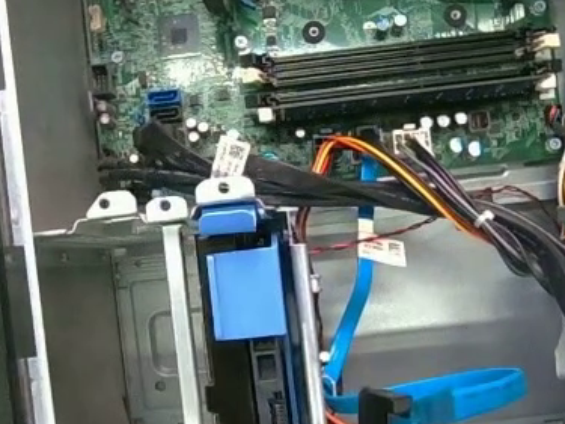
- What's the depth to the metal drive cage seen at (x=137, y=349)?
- ~329 millimeters
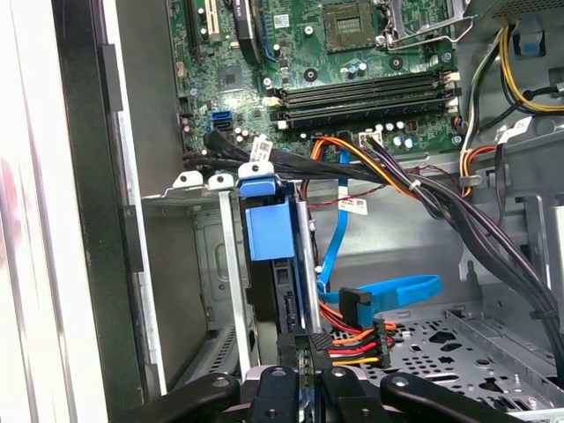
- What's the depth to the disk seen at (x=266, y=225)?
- ~173 millimeters
